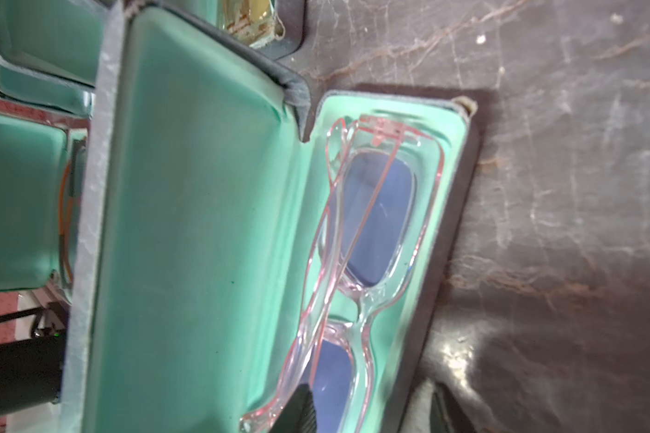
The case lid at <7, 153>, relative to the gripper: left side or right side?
left
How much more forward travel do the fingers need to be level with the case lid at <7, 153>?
approximately 23.1 centimeters
